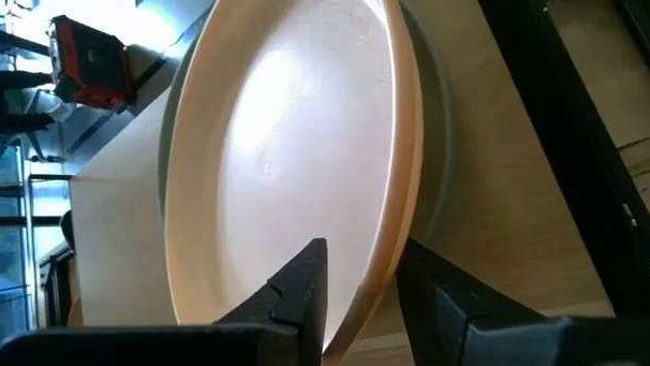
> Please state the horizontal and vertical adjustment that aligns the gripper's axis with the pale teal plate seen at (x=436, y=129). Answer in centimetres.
right: 3.4 centimetres, then up: 3.0 centimetres
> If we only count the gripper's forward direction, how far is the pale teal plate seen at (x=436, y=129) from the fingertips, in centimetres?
about 5.1 centimetres
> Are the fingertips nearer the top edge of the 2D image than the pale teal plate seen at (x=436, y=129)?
no
